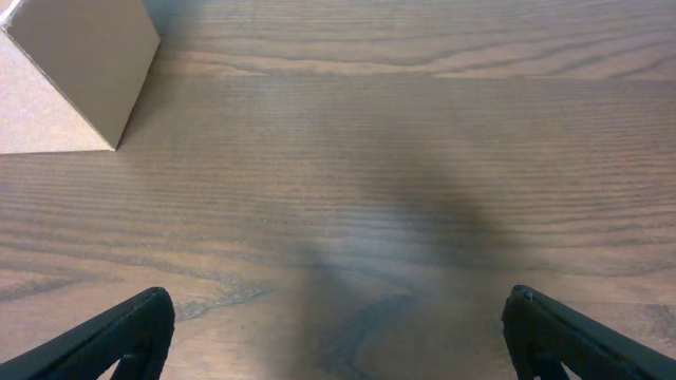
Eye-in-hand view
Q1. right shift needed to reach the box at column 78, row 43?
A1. Nope.

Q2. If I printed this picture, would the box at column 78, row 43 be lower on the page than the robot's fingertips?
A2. Nope.

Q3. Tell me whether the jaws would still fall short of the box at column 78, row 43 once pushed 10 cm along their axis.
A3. Yep.

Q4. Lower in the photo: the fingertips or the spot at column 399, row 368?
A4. The spot at column 399, row 368.

